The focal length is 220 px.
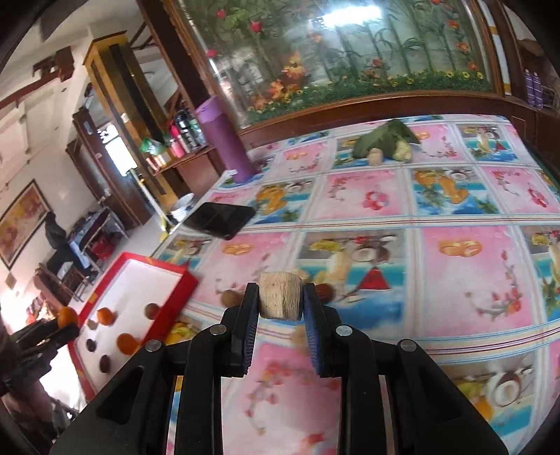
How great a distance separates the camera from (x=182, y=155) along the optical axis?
1667mm

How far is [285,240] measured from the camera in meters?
0.287

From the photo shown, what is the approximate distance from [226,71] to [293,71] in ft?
1.633

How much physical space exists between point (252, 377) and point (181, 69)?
1847 mm

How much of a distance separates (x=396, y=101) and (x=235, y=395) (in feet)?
4.187

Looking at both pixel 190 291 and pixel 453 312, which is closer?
pixel 453 312

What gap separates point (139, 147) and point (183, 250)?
2.044 m

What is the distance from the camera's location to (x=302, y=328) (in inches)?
6.63

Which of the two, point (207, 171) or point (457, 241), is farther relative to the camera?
point (207, 171)

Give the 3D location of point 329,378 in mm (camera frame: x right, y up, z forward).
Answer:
(40, -115, 138)

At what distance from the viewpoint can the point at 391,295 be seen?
6.71 inches

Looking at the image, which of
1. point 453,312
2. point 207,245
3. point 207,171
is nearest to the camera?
point 453,312

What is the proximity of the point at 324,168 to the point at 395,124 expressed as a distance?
0.166 meters

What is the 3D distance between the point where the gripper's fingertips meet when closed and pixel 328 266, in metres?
0.111

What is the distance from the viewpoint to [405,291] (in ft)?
0.548

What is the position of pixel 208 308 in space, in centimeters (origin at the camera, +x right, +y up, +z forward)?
(-8.7, -9.2, 24.6)

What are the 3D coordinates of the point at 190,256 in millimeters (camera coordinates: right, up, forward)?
(-155, -40, 356)

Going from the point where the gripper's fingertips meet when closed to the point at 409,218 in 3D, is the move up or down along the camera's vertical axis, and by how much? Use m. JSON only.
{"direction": "up", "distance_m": 0.054}

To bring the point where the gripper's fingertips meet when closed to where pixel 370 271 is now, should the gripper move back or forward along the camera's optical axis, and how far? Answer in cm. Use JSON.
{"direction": "forward", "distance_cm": 7.1}

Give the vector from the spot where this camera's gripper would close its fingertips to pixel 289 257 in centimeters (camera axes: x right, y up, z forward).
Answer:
(1.3, 0.8, 13.2)

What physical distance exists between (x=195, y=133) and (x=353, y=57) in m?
1.363

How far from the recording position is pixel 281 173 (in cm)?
46.5

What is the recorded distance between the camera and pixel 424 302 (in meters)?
0.150

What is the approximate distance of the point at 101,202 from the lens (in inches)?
134.34

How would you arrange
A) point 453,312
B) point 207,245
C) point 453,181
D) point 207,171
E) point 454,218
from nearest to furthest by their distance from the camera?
1. point 453,312
2. point 454,218
3. point 453,181
4. point 207,245
5. point 207,171

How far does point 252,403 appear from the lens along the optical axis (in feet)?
0.460

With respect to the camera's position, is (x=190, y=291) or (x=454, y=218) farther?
(x=190, y=291)
